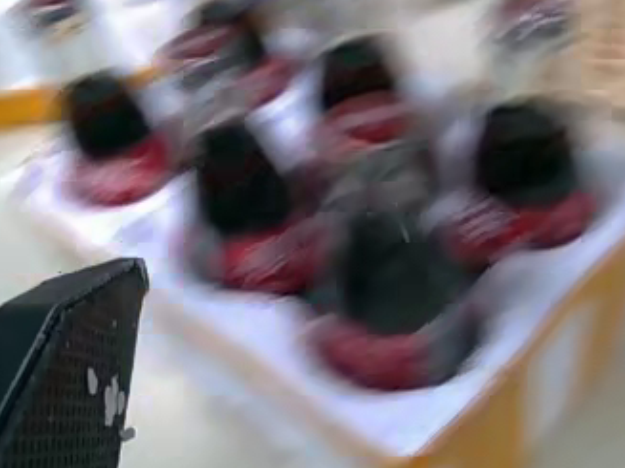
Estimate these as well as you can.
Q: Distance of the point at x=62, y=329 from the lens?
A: 7.3 cm.
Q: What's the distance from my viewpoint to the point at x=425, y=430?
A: 22.5 cm.
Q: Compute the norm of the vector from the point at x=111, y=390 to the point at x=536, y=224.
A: 21.0 cm.
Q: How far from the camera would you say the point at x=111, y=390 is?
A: 8.6 cm.
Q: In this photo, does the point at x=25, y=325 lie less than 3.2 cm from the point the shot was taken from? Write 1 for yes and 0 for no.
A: 0
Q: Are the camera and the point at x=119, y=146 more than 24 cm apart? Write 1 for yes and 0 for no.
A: 1
